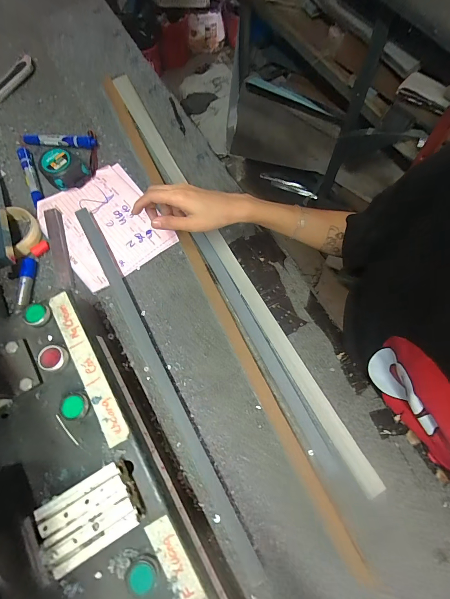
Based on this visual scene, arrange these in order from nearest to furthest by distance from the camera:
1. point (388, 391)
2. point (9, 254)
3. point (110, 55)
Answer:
point (388, 391) < point (9, 254) < point (110, 55)

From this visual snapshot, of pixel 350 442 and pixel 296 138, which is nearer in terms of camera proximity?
pixel 350 442

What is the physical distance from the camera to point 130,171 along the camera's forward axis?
0.540m

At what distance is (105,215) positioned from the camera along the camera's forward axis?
0.510m

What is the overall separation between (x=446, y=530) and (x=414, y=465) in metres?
0.071

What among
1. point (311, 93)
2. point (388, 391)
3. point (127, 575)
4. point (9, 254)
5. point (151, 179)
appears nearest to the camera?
point (127, 575)

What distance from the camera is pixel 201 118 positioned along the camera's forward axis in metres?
1.840

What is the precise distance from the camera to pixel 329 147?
1.022 metres

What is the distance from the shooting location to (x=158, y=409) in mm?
406

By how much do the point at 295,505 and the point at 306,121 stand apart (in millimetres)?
1155

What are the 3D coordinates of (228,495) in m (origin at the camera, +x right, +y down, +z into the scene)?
(0.004, 0.241, 0.373)

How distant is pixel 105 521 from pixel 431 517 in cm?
36.7

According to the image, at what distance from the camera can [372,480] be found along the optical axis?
0.363 m

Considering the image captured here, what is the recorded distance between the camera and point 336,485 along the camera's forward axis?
373 millimetres

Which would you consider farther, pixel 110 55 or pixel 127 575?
pixel 110 55

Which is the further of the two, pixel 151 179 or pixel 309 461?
pixel 151 179

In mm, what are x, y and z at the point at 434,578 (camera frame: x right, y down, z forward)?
(234, 312, 339)

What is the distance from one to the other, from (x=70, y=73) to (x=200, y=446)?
714mm

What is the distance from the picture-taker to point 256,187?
1.524 metres

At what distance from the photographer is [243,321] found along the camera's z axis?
0.442m

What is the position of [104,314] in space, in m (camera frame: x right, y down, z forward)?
(-0.180, 0.022, 0.454)

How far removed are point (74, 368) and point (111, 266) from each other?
181mm

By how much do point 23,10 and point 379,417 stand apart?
1065 millimetres
